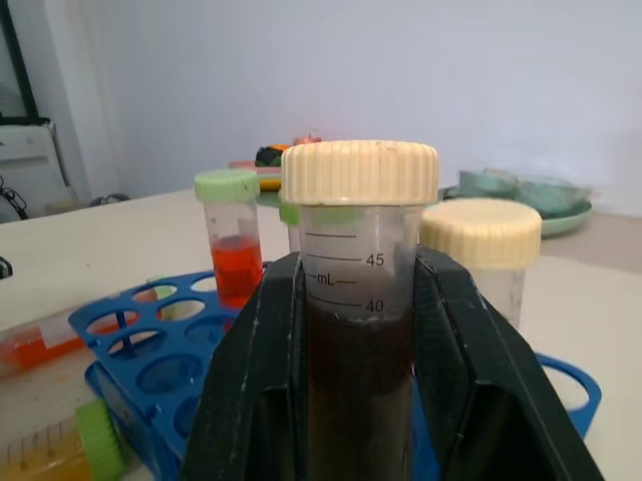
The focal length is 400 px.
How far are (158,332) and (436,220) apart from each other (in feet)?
0.502

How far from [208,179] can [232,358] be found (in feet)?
0.524

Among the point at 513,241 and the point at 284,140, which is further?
the point at 284,140

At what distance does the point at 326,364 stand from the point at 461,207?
68mm

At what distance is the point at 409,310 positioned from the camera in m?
0.083

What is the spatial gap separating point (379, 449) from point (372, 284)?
0.037 m

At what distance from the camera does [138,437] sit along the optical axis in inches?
6.41

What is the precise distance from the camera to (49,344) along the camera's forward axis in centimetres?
25.0

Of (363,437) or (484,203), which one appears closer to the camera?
(363,437)

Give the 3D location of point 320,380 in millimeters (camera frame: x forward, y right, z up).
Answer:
(84, 1, -30)

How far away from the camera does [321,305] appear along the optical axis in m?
0.081

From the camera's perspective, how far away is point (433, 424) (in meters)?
0.070

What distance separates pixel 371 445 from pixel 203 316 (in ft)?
0.477

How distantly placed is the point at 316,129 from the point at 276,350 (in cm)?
73.9

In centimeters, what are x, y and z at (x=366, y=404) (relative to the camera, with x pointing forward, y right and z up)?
(8.2, 1.1, -3.4)

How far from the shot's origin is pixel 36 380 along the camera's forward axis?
0.238 metres

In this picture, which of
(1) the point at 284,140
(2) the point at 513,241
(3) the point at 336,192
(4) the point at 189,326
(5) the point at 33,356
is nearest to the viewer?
(3) the point at 336,192

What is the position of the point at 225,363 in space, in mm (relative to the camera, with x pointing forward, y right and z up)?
(61, -14, -19)

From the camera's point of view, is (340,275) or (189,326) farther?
(189,326)

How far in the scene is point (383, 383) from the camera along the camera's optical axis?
0.267ft

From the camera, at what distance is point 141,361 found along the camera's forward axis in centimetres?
17.4

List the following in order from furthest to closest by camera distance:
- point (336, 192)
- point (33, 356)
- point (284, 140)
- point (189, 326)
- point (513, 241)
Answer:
point (284, 140) > point (33, 356) > point (189, 326) > point (513, 241) > point (336, 192)

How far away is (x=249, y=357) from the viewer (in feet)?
0.202
